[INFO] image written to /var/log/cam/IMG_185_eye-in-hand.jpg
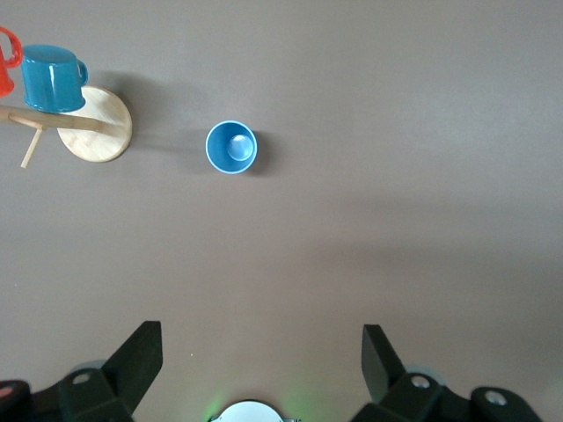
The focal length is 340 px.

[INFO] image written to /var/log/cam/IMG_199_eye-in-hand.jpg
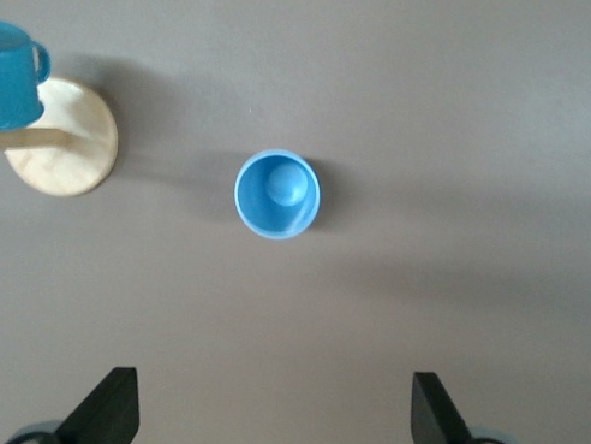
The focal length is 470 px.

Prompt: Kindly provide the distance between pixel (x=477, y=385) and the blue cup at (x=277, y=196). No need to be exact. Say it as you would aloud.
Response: thirty-three centimetres

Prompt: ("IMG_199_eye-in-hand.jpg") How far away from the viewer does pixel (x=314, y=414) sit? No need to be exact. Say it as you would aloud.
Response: fifty-eight centimetres

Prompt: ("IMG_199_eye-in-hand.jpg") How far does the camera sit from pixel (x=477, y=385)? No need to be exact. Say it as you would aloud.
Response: fifty-six centimetres

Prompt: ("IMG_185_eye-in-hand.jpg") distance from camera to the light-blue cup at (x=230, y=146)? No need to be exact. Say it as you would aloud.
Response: sixty-one centimetres

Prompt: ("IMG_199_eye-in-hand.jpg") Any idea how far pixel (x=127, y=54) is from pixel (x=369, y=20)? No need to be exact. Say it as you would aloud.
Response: twenty-six centimetres

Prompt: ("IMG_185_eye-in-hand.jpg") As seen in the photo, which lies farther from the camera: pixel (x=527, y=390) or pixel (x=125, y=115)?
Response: pixel (x=527, y=390)

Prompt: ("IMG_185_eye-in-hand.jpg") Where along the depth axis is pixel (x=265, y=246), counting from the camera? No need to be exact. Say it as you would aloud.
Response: sixty-five centimetres

